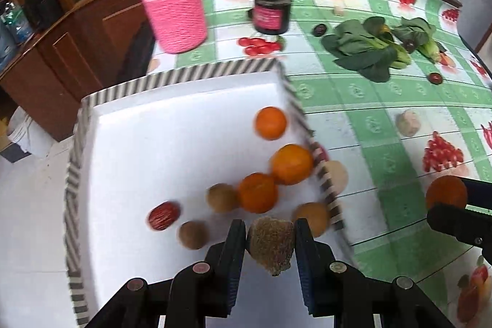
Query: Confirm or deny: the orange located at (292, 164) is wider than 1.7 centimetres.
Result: yes
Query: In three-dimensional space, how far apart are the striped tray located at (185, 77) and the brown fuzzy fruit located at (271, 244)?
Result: 18.7 centimetres
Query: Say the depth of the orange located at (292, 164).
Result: 17.5 centimetres
